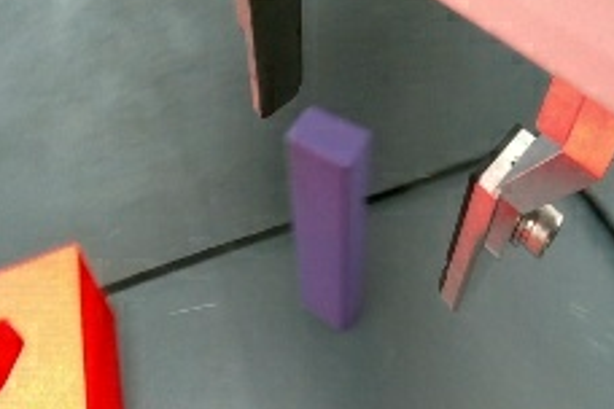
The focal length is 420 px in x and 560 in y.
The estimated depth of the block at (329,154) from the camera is 18 cm.
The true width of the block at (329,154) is 4 cm.
